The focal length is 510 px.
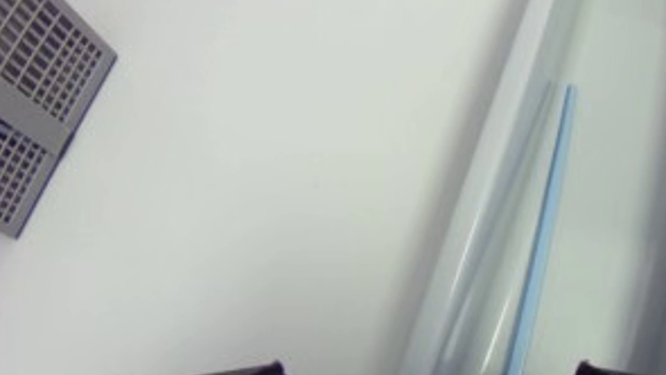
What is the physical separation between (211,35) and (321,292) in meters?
0.181

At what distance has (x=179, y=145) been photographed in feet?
0.895

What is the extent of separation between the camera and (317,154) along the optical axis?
23.9cm

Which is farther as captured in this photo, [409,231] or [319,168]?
[319,168]

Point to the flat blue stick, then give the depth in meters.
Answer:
[527,299], 0.178 meters

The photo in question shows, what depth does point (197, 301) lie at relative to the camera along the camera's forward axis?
230 mm

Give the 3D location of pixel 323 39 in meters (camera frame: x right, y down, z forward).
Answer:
(-0.007, -0.079, 0.268)

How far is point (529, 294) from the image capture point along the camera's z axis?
179 mm

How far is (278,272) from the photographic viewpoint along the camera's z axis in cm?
22.1

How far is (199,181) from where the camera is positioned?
0.257 metres

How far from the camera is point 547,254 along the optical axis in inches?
7.20

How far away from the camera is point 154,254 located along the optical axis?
25.0 centimetres

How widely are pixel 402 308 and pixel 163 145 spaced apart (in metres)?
0.164

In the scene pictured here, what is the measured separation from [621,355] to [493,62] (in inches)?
5.64

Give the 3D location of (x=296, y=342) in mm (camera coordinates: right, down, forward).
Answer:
(-16, 63, 205)

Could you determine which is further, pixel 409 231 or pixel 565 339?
pixel 409 231

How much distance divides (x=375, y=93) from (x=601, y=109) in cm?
10.4

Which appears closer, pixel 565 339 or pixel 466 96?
pixel 565 339
